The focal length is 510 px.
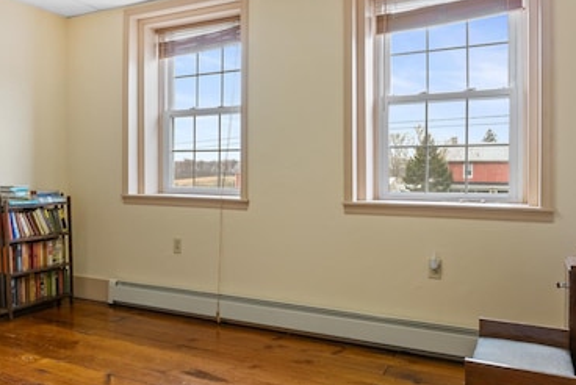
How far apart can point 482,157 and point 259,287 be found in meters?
1.69

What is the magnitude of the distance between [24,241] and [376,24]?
2987 millimetres

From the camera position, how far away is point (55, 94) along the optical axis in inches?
165

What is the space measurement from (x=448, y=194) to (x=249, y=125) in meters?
1.39

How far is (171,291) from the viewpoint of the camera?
3882mm

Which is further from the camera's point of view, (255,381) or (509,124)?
(509,124)

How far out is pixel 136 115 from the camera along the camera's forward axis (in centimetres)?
412

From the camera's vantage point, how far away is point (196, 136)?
13.5 feet

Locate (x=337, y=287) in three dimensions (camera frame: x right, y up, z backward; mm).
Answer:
(308, -627, -3480)

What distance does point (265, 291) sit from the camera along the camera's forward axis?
12.1 ft

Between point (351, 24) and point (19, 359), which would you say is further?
point (351, 24)

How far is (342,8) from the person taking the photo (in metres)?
3.41

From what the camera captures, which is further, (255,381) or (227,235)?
(227,235)

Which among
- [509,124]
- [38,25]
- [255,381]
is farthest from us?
[38,25]

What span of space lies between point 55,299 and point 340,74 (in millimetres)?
2863

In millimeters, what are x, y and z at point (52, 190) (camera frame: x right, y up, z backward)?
(-2042, 20, -4179)

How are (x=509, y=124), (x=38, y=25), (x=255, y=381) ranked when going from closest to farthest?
(x=255, y=381), (x=509, y=124), (x=38, y=25)

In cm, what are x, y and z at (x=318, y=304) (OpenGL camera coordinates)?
(19, -75, -352)

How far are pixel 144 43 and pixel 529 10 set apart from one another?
272 cm

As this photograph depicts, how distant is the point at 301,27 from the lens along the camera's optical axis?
3.52 meters

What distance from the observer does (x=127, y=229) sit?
4097 millimetres

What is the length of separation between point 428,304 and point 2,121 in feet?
10.9

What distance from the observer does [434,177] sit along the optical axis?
11.2 feet
